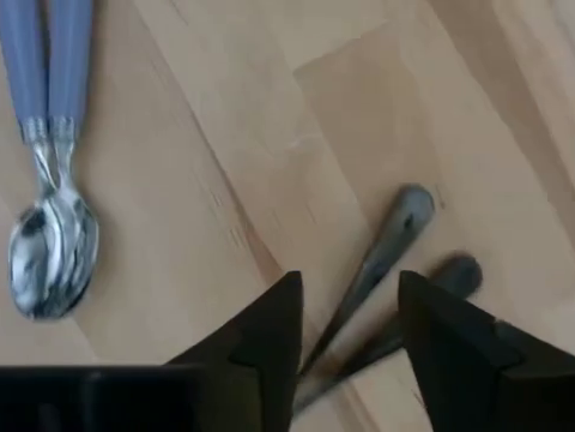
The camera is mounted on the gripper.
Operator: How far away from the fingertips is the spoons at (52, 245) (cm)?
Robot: 12.9cm.
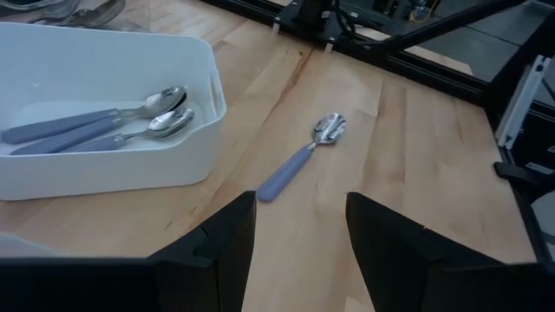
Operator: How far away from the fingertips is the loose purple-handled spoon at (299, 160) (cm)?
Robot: 20.5cm.
